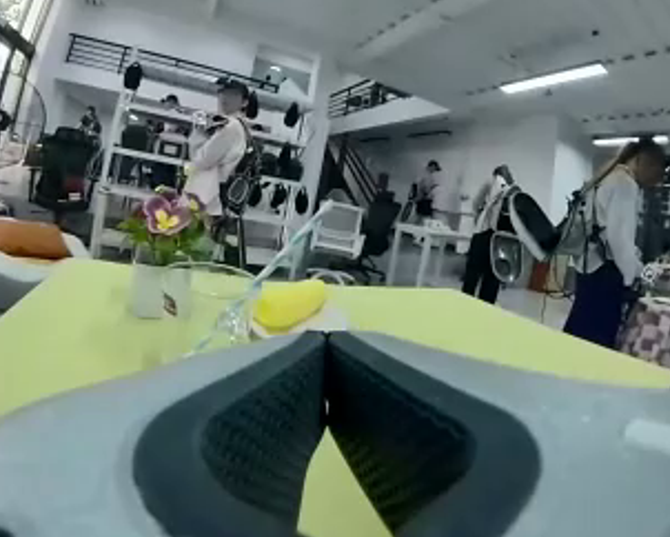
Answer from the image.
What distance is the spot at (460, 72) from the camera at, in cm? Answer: ~378.3 cm.
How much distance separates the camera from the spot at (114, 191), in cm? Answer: ~247.5 cm.
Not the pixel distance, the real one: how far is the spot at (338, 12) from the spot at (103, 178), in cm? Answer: ~290.3 cm.
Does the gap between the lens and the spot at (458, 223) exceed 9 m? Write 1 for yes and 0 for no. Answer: 0
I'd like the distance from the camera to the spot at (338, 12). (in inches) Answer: ~111.2 in.
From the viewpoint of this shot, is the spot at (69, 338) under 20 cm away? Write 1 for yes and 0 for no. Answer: 0
